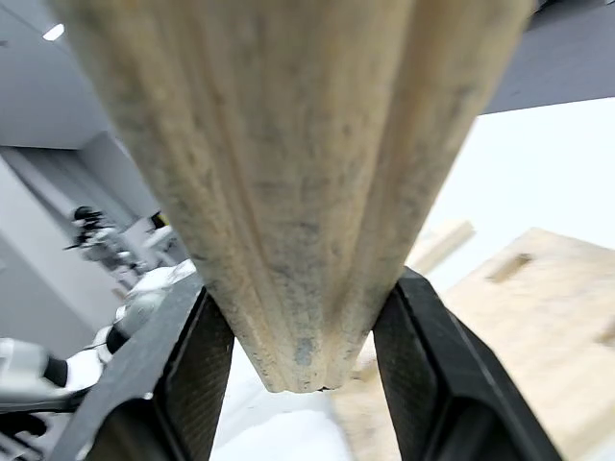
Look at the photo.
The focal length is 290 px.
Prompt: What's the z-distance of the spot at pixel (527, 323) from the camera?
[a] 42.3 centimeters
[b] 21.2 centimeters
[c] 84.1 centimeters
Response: [b] 21.2 centimeters

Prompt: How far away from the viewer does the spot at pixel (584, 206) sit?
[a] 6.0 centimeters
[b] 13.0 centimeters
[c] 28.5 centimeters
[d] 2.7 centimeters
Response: [c] 28.5 centimeters

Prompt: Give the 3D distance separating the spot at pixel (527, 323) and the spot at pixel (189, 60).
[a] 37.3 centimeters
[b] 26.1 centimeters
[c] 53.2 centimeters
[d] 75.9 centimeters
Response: [b] 26.1 centimeters

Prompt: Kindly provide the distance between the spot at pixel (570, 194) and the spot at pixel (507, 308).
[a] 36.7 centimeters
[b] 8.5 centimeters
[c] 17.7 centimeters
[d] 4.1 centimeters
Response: [c] 17.7 centimeters

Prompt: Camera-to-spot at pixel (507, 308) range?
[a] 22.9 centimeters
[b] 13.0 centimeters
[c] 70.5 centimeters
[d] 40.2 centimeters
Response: [a] 22.9 centimeters

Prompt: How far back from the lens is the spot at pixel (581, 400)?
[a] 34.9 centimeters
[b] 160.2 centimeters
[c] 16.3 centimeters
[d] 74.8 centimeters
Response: [c] 16.3 centimeters

